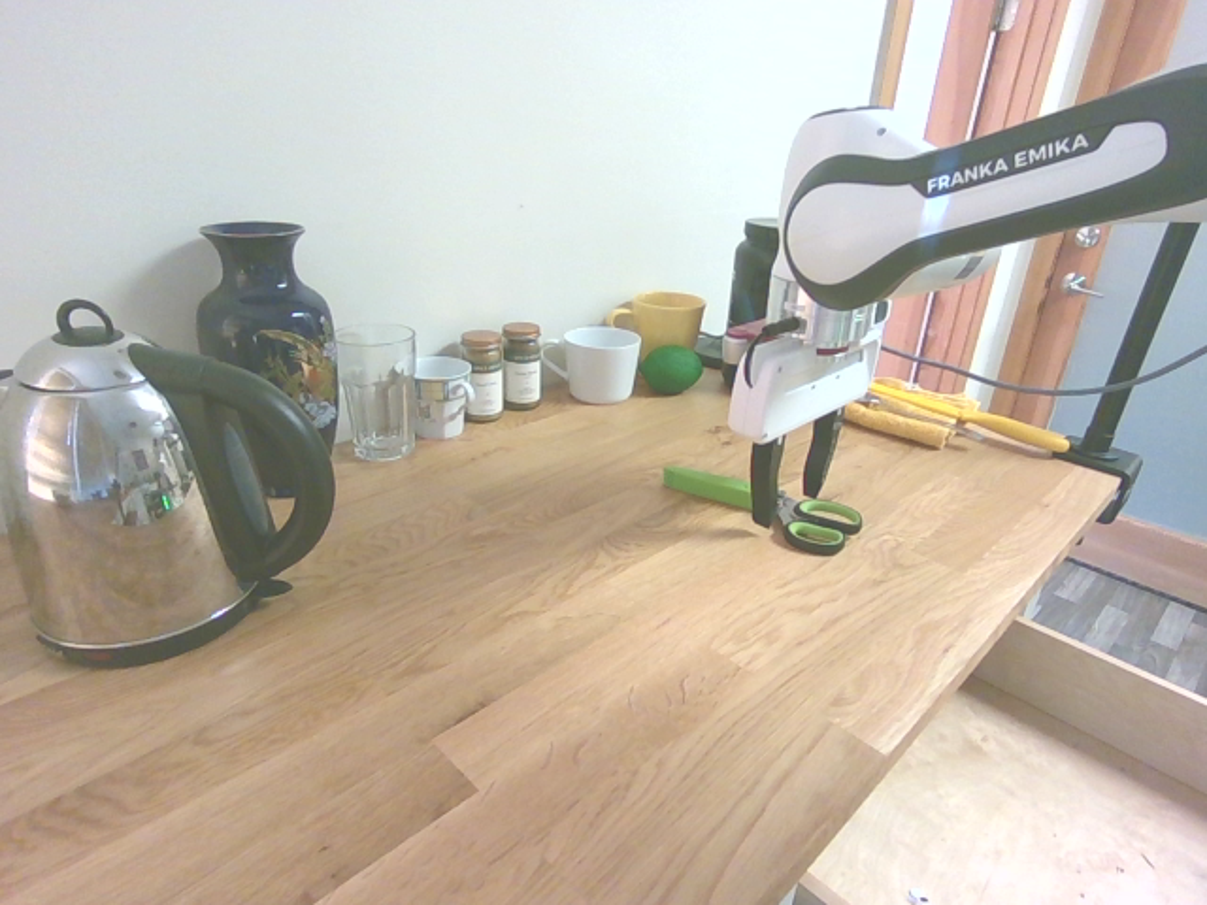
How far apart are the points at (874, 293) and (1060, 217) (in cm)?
11.1
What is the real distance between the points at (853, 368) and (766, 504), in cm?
15.3
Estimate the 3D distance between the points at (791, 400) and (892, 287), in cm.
16.1
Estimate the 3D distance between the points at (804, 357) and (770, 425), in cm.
6.5
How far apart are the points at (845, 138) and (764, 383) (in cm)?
19.2
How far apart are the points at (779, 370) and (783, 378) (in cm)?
1.2
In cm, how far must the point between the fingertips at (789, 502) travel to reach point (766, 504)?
5.3
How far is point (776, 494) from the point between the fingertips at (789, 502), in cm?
5.6
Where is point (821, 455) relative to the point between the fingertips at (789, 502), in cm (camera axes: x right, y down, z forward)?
3.3, -4.6, 0.6
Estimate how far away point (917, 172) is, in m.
0.427
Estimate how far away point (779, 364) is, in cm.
58.6
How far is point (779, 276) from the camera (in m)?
0.627
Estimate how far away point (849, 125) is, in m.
0.545
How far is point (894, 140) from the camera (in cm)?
53.6
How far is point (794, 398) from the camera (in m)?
0.621
